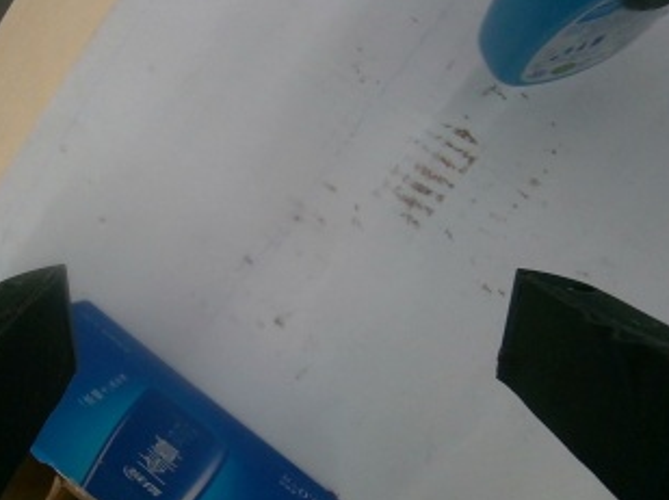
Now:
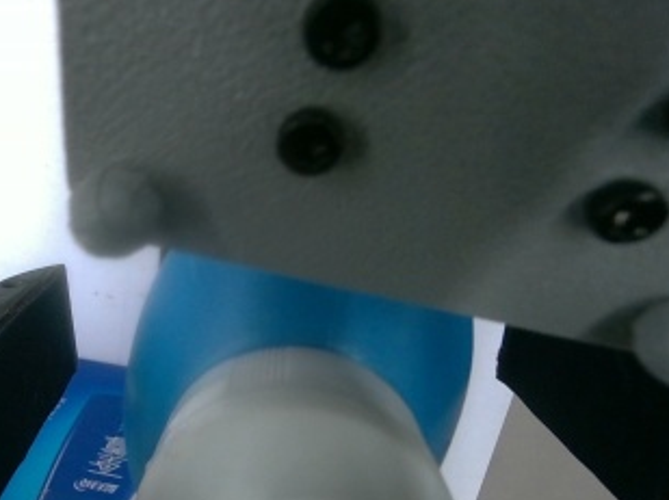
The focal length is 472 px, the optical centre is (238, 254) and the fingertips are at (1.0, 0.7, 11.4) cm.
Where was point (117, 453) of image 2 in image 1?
[164, 458]
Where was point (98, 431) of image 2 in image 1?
[150, 426]
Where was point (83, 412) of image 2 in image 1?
[140, 399]
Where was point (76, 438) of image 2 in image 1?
[129, 426]
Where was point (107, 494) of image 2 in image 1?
[151, 495]
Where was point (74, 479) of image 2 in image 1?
[125, 464]
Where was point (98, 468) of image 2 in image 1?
[146, 464]
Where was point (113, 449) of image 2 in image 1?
[161, 452]
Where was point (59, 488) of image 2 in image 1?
[111, 465]
